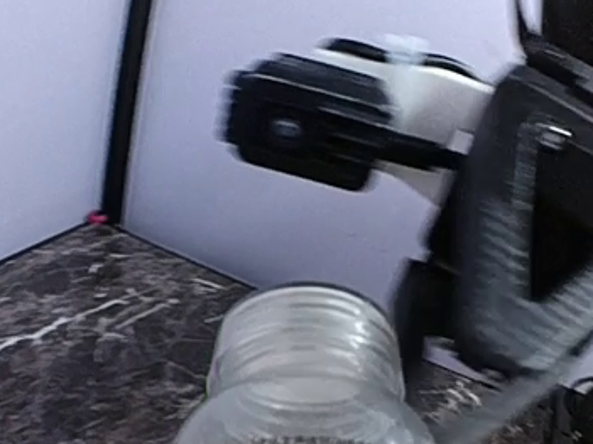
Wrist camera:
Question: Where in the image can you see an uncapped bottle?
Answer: (x=296, y=421)

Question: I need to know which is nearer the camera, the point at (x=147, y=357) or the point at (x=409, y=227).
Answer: The point at (x=147, y=357)

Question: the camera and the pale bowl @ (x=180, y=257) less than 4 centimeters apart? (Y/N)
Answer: This photo doesn't show any pale bowl.

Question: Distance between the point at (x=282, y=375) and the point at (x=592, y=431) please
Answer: 51.0 centimeters

